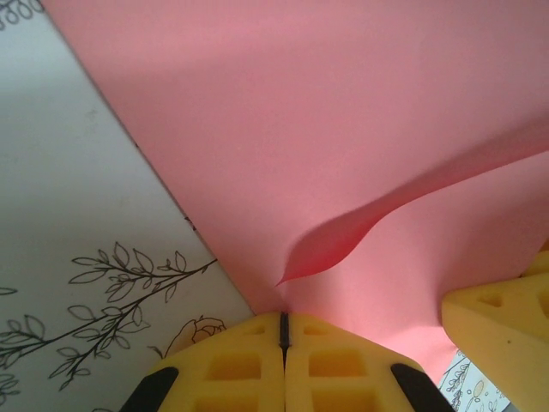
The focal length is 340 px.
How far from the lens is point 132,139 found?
68 mm

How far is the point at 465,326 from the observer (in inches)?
3.47

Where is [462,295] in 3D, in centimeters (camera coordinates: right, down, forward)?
(5.1, 2.5, 9.2)

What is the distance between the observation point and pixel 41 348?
0.213 ft

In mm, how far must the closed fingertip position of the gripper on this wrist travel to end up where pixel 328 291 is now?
16

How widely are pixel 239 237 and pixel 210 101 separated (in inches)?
1.28

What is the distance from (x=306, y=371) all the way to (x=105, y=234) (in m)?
0.05

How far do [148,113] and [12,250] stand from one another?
0.04 meters

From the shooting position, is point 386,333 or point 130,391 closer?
point 130,391

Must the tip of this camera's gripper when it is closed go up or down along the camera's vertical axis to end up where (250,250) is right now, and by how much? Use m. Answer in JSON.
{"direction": "up", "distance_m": 0.023}

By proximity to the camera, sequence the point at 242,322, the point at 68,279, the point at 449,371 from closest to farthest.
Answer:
1. the point at 68,279
2. the point at 242,322
3. the point at 449,371

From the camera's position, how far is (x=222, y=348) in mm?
71

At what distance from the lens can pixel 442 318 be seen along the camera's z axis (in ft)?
0.35

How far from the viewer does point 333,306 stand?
0.10m

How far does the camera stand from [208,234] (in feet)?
0.26

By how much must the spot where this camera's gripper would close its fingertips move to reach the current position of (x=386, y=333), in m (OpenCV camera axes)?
(0.033, 0.006, 0.012)

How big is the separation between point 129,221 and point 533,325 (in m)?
0.09

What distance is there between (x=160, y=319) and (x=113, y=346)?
11 mm

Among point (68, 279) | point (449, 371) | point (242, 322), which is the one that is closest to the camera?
point (68, 279)

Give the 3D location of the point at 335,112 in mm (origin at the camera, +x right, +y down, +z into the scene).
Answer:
(15, -25, 87)

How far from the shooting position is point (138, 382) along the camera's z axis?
7.6 centimetres

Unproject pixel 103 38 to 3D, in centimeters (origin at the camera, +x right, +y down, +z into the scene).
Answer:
(-3.3, -3.2, 6.2)

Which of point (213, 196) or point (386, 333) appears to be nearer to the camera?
point (213, 196)

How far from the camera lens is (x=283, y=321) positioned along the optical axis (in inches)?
3.25

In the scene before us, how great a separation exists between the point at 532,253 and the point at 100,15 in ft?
0.38

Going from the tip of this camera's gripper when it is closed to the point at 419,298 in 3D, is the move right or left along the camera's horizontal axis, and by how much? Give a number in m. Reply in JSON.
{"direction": "right", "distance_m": 0.043}
